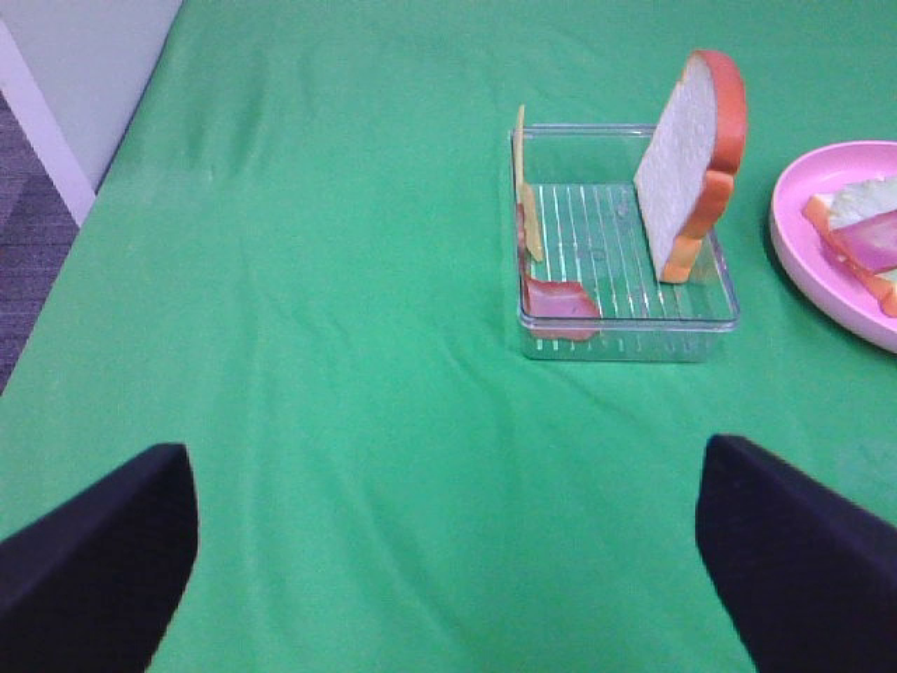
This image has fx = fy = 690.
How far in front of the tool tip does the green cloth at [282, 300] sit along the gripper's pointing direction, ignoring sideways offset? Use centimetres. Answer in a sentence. The green cloth at [282, 300] lies ahead of the gripper tips, along the gripper axis, by 36.0 centimetres.
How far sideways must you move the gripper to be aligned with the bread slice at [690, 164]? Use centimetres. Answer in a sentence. I need to move sideways to line up with the bread slice at [690, 164], and the move is 16.4 centimetres to the right.
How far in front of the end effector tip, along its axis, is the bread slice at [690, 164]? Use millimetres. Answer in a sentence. In the gripper's forward direction, the gap from the tips to the bread slice at [690, 164] measures 350 millimetres.
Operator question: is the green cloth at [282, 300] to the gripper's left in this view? yep
